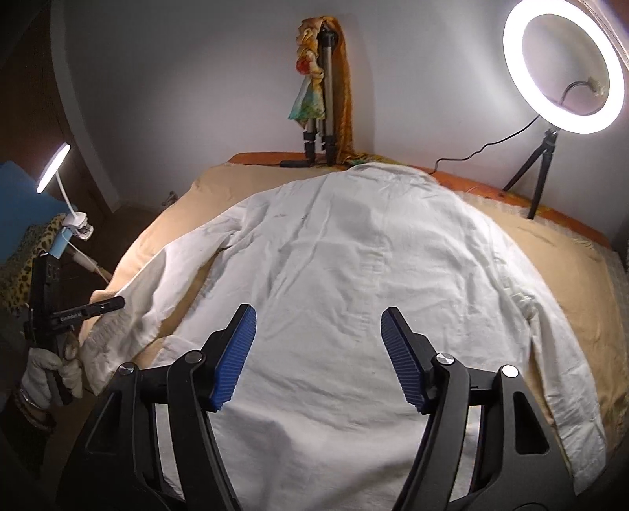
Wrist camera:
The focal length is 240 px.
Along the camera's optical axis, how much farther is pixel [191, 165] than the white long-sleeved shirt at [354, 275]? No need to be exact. approximately 45 centimeters
